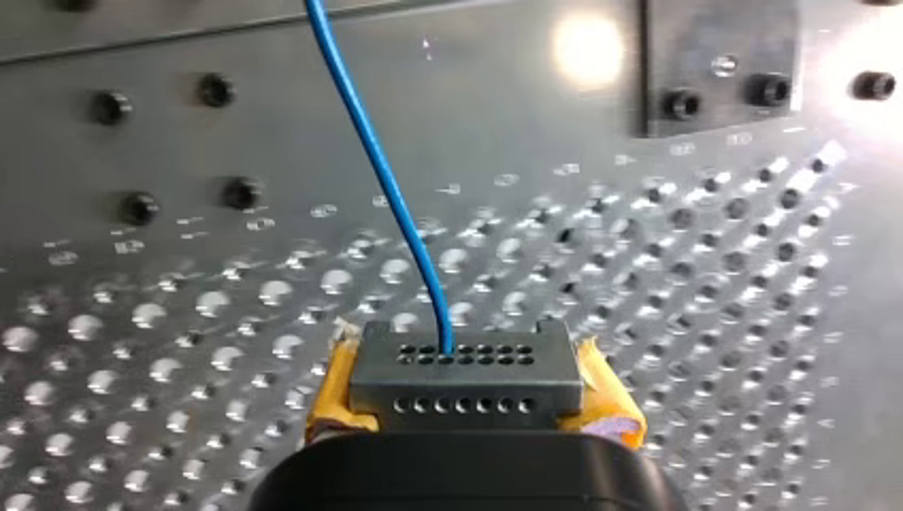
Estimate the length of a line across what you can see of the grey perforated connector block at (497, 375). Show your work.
Physical size ≈ 4.0 cm
Edge pixels: (352, 377), (577, 374)
Size in the image = √((577 - 352)² + (377 - 374)²) = 225 px
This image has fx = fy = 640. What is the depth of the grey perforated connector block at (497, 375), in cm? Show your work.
Depth = focal length · physical size / size in the image = 640 · 4.0 / 225 = 11.4 cm
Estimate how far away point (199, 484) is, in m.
0.231
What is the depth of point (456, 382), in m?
0.112
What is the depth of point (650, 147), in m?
0.213
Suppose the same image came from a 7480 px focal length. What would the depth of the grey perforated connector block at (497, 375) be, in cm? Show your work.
Depth = focal length · physical size / size in the image = 7480 · 4.0 / 225 = 133.0 cm
